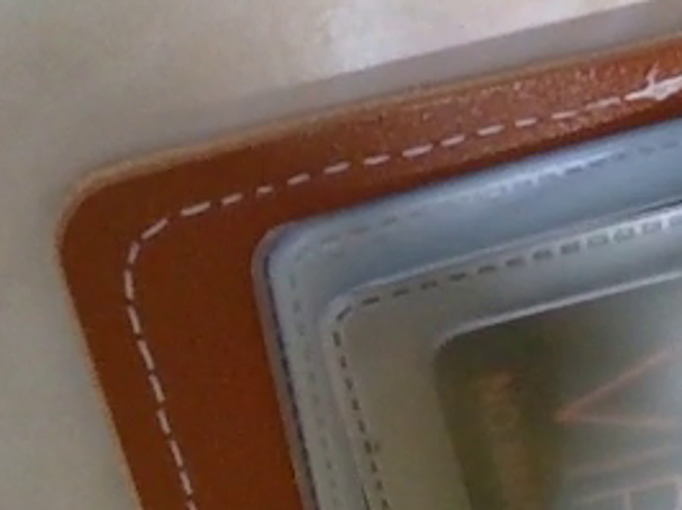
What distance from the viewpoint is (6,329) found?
0.07 meters

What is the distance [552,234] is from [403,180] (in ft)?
0.04

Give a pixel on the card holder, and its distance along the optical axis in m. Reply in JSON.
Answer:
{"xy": [185, 372], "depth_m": 0.072}

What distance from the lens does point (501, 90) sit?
71 mm

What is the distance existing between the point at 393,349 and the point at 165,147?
0.070 ft

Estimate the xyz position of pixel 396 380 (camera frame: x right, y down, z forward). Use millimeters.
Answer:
(4, 9, 75)

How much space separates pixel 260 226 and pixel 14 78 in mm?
18

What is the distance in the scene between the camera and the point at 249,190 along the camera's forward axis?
0.07 m

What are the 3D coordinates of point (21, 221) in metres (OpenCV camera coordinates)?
(-0.020, -0.002, 0.069)

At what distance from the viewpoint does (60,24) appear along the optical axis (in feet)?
0.21

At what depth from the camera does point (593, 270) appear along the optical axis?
0.08 meters

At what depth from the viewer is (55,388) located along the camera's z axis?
7.5 cm

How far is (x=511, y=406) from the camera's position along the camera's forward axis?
0.08 meters

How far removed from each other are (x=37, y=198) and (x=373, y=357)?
2.5 centimetres

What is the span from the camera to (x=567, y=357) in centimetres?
7.8
